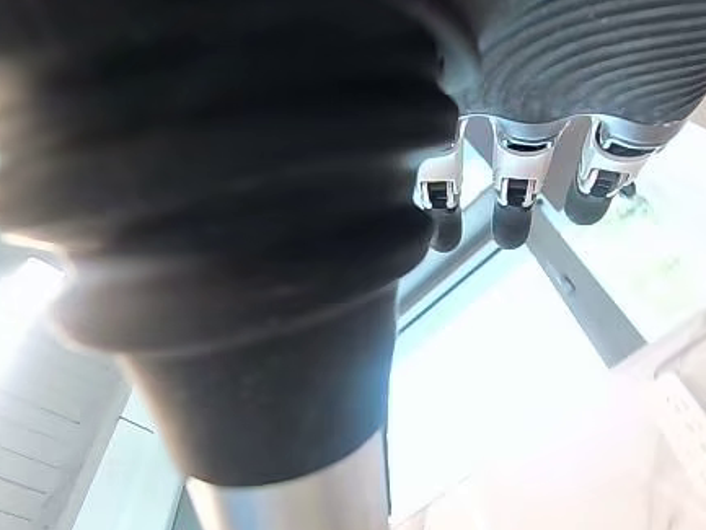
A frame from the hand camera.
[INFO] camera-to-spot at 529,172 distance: 15 centimetres
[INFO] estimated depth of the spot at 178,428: 6 centimetres
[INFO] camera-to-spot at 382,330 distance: 6 centimetres
